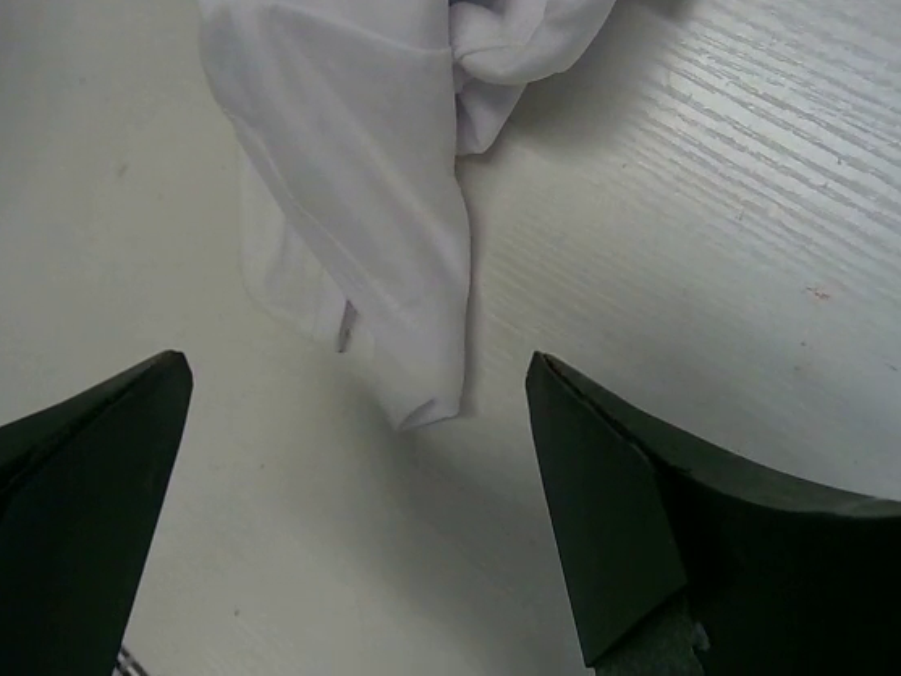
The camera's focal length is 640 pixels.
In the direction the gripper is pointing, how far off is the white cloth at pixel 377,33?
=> around 7.0 centimeters
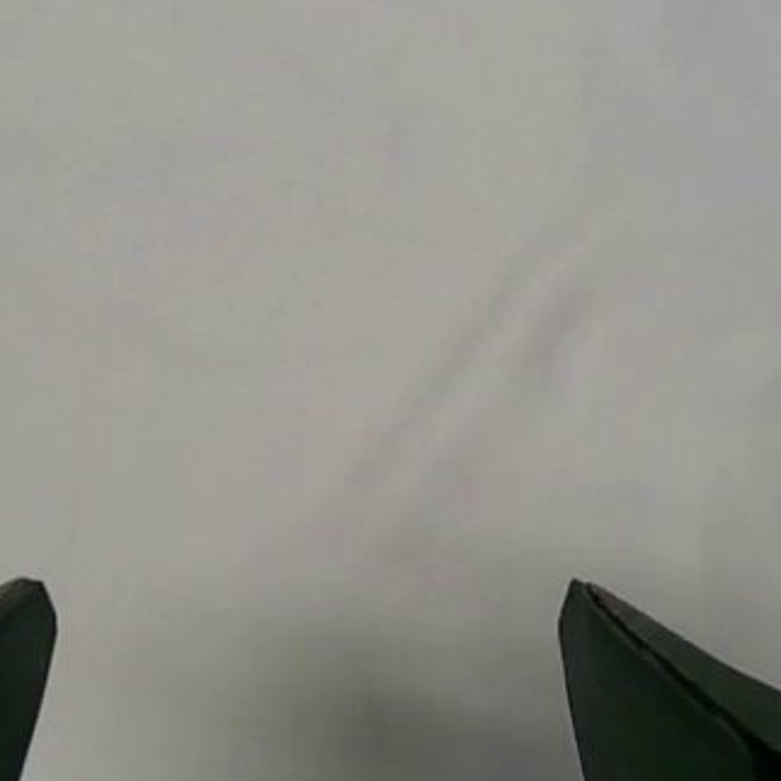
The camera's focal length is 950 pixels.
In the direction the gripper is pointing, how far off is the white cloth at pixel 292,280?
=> around 11.8 centimeters
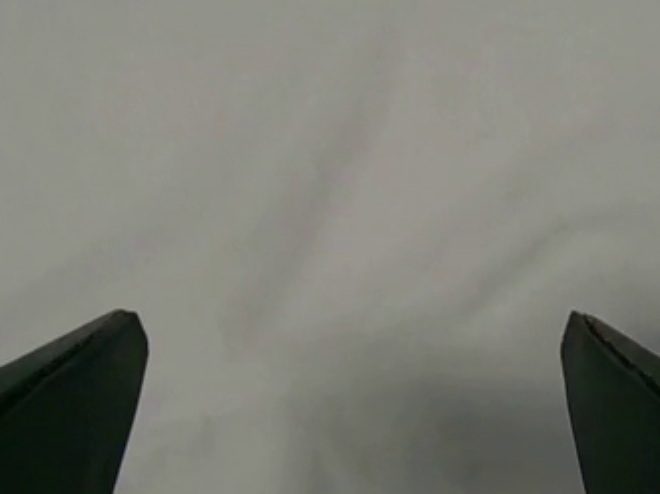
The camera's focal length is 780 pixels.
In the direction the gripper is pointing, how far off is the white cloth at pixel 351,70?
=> around 10.3 centimeters
